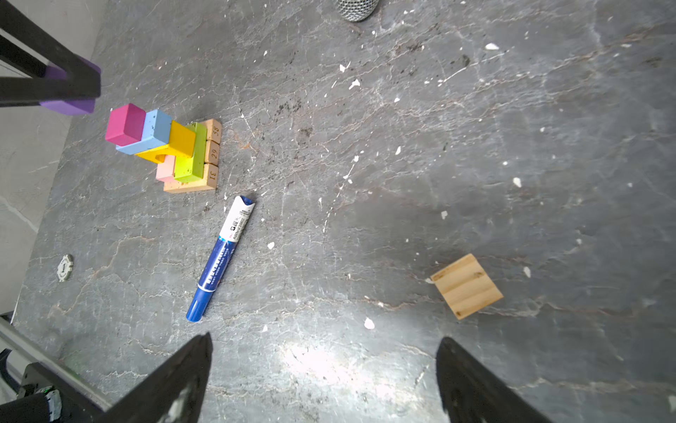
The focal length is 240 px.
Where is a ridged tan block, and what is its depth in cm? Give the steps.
Pixel: (468, 289)
Edge pixels: (446, 301), (486, 274)
Size in pixels = √((486 - 446)² + (301 - 274)²) = 48 px
Real size ≈ 3.0 cm
Depth = focal length · real size / size in pixels = 240 · 3.0 / 48 = 15.0 cm
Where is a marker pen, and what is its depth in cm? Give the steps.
Pixel: (243, 206)
Edge pixels: (191, 321), (246, 197)
Size in pixels = √((246 - 191)² + (321 - 197)²) = 136 px
Real size ≈ 12.9 cm
Depth = focal length · real size / size in pixels = 240 · 12.9 / 136 = 22.8 cm
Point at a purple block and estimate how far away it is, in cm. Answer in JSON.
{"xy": [71, 108], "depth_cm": 14.8}
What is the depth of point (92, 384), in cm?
30.3
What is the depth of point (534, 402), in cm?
14.0
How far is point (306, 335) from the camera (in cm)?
20.2
